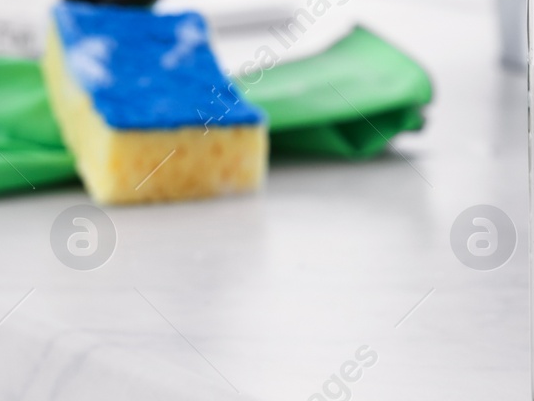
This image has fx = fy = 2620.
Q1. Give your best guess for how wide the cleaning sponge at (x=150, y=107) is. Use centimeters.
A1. Approx. 7.5 centimeters

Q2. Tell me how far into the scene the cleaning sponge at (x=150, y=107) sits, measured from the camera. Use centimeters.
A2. Approx. 99.5 centimeters

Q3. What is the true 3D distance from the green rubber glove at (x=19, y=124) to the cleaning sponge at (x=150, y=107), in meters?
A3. Approx. 0.065 meters

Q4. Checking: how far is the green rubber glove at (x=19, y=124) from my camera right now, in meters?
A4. Approx. 1.032 meters

